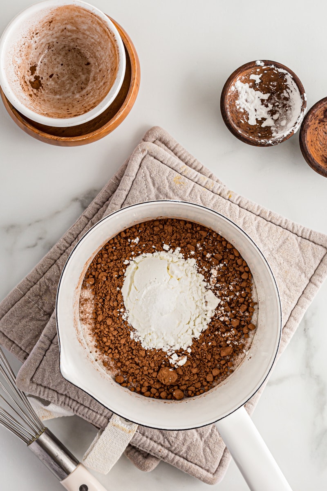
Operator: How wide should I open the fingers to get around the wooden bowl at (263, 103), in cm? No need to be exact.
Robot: It's about 7 cm across.
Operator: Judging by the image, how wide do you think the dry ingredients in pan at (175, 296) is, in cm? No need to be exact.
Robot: I'd estimate 13 cm.
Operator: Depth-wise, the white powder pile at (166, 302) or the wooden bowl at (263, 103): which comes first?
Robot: It looks like the white powder pile is nearer.
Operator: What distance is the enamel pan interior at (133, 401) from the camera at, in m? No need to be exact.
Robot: Close to 0.37 m.
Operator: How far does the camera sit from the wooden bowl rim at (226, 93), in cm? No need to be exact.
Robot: Roughly 43 cm.
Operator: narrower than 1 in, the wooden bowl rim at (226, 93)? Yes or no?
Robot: No.
